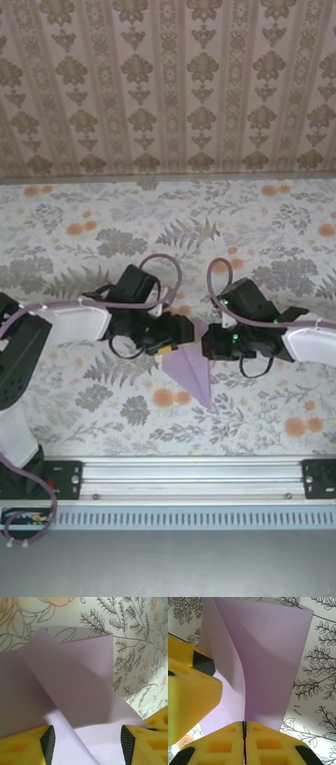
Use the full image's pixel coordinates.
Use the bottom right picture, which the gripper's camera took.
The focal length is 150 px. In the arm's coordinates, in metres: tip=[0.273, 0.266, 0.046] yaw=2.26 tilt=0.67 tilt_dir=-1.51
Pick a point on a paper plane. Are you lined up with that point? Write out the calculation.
Paper plane: pixel (273, 654)
Spot straight below the gripper: (266, 712)
Gap right in the picture ≈ 0.006 m
Gap up in the picture ≈ 0.046 m
Picture right, in the arm's axes = (cos(yaw), sin(yaw)) = (cos(2.26), sin(2.26)) = (-0.636, 0.772)
Picture up, in the arm's axes = (-sin(yaw), cos(yaw)) = (-0.772, -0.636)
Move = gap right × picture right + gap up × picture up = 0.006 × (-0.636, 0.772) + 0.046 × (-0.772, -0.636) = (-0.039, -0.025) m
New position = tip + move = (0.273, 0.266) + (-0.039, -0.025) = (0.234, 0.241) m
Length of the move = √((-0.039)² + (-0.025)²) = 0.046 m
Lined up (within 0.02 m)? 0.046 ≥ 0.02, so no
